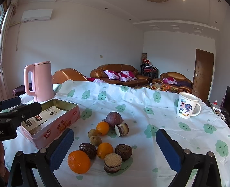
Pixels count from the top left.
Looking at this photo, is the cartoon mug at (188, 105) farther from the camera than the point at (136, 183)? Format: JSON -> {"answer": true}
In terms of distance to the camera, which is greater: the point at (109, 117) or the point at (93, 50)? Format: JSON -> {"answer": "point at (93, 50)"}
I'd like the distance from the camera to the point at (134, 135). (in centimeters) Format: JSON -> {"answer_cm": 26.3}
Let me know the depth of the point at (146, 88). (in centimeters) Format: JSON -> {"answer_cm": 51.7}
